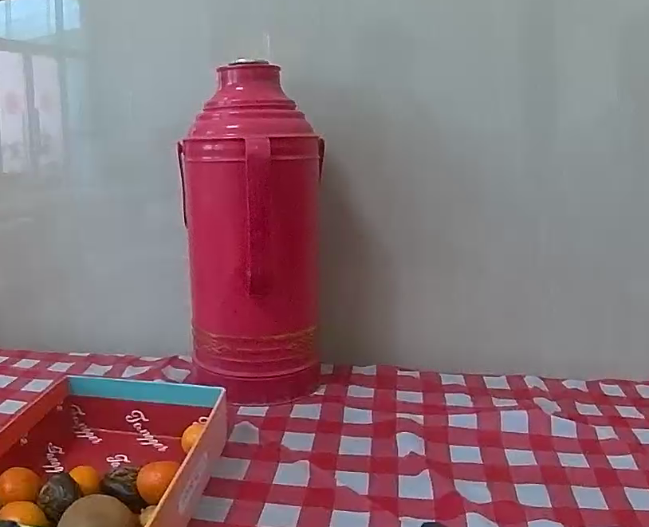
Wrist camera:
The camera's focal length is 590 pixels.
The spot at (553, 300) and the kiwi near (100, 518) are 597 millimeters apart.
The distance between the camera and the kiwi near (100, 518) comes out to 350 millimeters.
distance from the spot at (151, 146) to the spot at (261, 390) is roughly 350 millimeters
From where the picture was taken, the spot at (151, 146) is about 740 millimeters away.
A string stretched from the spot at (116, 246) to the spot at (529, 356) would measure 567 millimeters.
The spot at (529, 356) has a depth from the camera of 742 millimeters.
